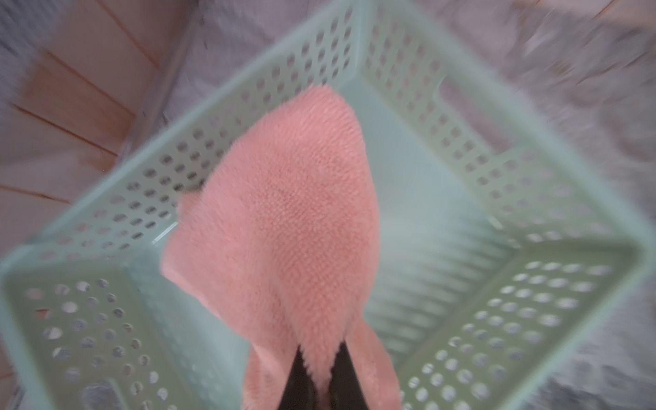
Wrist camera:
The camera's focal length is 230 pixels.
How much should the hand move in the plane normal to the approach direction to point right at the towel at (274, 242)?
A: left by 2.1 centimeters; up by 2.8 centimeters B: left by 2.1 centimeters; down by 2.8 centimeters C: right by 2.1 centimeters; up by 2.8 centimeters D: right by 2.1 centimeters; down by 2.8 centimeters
A
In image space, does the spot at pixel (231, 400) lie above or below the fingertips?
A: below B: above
A
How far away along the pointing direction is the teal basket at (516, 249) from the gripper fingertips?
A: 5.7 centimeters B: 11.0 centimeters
B
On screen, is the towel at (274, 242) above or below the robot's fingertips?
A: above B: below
A
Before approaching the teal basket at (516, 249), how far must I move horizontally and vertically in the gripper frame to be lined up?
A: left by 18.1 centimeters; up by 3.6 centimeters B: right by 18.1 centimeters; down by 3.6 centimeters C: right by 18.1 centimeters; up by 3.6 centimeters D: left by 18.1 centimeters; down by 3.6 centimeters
B
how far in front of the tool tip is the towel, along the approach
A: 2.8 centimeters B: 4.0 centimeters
A
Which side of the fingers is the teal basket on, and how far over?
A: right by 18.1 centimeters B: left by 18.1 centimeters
A
